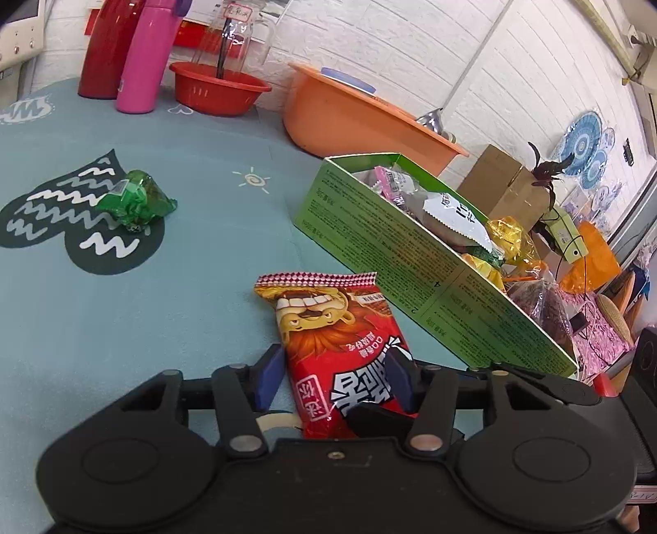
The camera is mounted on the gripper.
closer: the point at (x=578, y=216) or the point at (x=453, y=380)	the point at (x=453, y=380)
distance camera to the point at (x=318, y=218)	26.1 cm
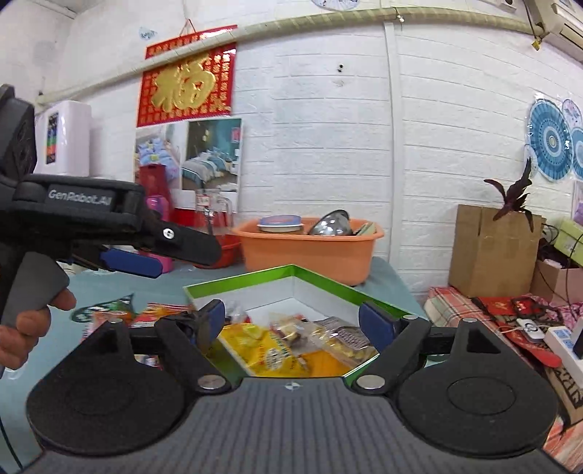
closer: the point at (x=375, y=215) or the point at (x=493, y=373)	the point at (x=493, y=373)
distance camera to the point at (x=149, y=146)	79.4 cm
